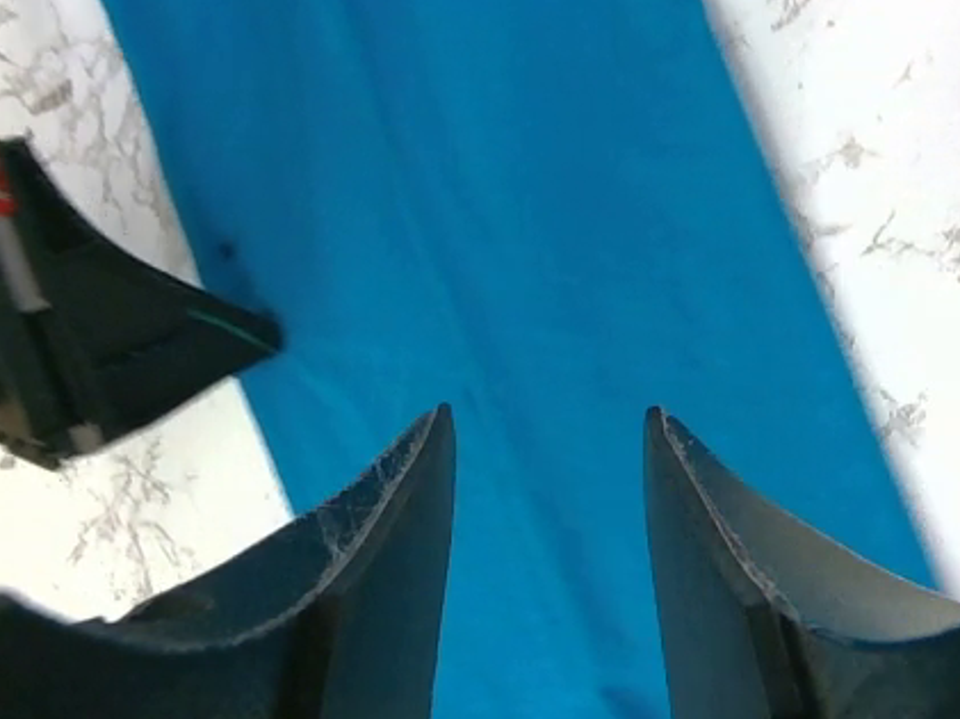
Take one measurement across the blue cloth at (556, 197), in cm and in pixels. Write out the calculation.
Physical size ≈ 19.2 cm
Opposite edges: (277, 310), (749, 120)
Size in the image = √((749 − 277)² + (310 − 120)²) = 509 px
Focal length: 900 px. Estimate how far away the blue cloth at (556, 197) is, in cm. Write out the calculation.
Distance from the camera = focal length × physical size / size in the image = 900 × 19.2 / 509 = 33.9 cm
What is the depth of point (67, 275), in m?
0.268
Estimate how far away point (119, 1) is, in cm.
35.9
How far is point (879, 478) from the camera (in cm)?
29.0
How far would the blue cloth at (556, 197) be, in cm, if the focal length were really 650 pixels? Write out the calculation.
Distance from the camera = focal length × physical size / size in the image = 650 × 19.2 / 509 = 24.5 cm
